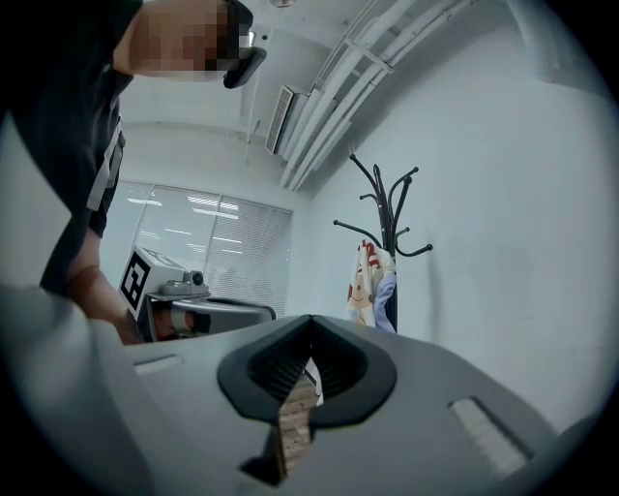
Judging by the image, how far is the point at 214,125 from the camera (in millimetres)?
1632

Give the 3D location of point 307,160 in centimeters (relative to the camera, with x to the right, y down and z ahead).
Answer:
(-7.9, -104.7, 170.4)

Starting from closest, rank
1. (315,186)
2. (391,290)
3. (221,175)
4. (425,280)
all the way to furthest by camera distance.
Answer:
1. (391,290)
2. (425,280)
3. (221,175)
4. (315,186)

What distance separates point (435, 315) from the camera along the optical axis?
0.550 meters

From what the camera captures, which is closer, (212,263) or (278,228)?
(212,263)

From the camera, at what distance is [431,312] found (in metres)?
0.572

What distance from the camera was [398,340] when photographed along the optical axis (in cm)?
5.9

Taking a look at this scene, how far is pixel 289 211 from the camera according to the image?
2177 millimetres

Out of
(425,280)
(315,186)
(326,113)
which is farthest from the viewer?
(315,186)

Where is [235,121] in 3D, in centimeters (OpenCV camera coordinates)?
(-117.1, -183.1, 167.2)

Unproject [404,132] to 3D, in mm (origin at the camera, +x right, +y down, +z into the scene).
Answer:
(689, -837, 839)

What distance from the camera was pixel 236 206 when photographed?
1845mm

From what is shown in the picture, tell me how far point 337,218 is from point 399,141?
944mm

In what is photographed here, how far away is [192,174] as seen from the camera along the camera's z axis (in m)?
1.625

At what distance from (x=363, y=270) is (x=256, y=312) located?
0.276 meters

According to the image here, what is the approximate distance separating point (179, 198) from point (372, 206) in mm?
2329

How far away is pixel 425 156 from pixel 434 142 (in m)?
0.108

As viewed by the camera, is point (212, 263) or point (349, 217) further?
point (212, 263)

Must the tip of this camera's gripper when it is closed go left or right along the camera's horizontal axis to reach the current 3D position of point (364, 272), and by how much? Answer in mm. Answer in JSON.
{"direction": "right", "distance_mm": 130}

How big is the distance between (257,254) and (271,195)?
907 millimetres

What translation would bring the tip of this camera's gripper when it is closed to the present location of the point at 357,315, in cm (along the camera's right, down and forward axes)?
(10.6, 10.9, 19.7)

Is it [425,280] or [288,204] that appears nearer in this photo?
[425,280]

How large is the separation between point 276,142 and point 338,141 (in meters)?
0.867

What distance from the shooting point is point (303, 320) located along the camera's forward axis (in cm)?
10.0

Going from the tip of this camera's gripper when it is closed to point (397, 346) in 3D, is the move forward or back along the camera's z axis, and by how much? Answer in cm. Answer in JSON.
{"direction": "back", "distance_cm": 5.2}

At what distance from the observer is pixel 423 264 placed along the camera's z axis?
67.5 cm

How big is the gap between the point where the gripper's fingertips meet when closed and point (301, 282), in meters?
1.927
